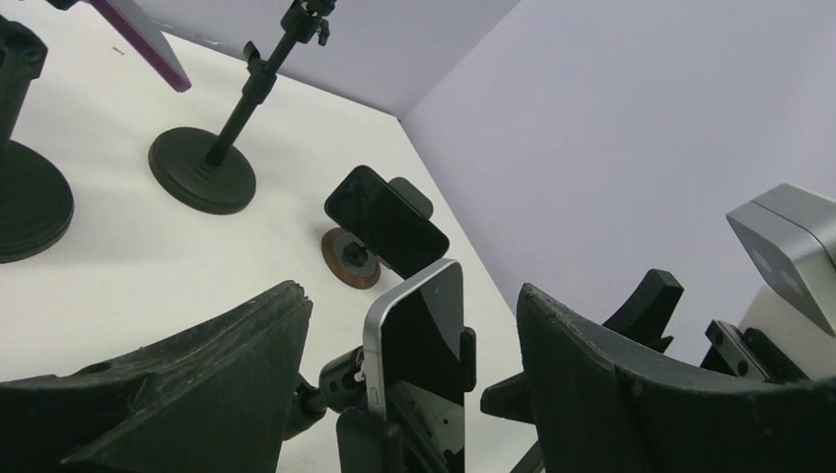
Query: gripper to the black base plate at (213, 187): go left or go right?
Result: left
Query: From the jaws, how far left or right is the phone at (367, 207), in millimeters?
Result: 65 millimeters to the left
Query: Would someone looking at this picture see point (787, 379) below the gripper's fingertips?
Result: yes
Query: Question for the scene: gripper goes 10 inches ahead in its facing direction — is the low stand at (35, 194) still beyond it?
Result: no
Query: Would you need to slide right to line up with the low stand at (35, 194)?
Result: no
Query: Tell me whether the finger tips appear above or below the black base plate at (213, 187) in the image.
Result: below
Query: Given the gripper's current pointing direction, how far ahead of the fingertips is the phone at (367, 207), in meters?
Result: 0.27 meters
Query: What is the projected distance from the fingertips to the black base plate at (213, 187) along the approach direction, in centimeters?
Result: 24 centimeters
